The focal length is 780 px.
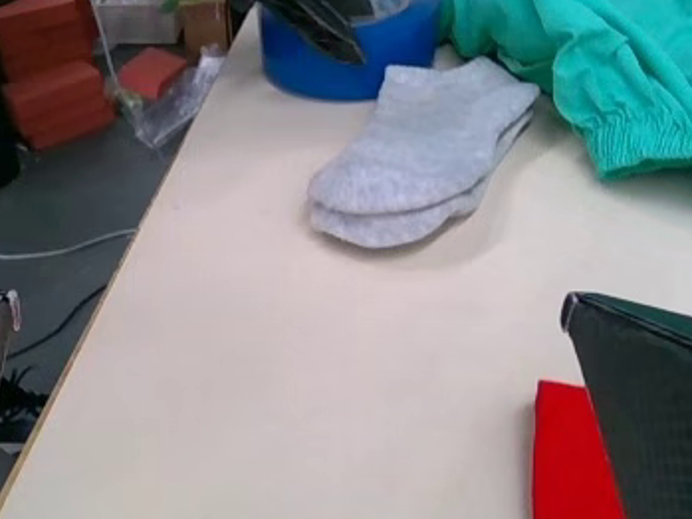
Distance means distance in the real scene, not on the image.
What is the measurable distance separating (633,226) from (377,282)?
5.01 inches

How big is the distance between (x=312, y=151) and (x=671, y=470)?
1.194 ft

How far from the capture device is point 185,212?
0.392 meters

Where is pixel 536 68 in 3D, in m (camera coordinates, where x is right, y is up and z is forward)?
(0.107, 0.109, 0.454)

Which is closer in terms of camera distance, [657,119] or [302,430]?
[302,430]

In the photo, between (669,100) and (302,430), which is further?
(669,100)

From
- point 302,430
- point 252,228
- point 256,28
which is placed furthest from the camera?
point 256,28

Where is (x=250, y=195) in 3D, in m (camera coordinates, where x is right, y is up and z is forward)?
(-0.050, 0.033, 0.402)

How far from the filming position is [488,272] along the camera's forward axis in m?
0.352

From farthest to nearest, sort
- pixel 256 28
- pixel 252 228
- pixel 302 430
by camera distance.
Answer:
pixel 256 28 > pixel 252 228 > pixel 302 430

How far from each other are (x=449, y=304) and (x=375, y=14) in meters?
0.212

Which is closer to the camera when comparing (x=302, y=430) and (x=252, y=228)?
(x=302, y=430)

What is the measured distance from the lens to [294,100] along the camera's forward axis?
19.14 inches

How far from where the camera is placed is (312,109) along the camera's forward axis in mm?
474

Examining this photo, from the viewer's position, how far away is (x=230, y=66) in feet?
1.710

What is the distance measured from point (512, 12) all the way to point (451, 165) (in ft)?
0.364

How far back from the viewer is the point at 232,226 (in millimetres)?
382

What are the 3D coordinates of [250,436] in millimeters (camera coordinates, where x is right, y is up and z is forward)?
(-35, -64, 280)

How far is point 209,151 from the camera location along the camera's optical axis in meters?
0.438

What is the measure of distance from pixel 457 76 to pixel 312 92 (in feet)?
0.285

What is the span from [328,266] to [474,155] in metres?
0.104

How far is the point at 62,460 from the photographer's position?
0.271 m

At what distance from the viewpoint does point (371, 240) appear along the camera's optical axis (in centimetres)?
35.2
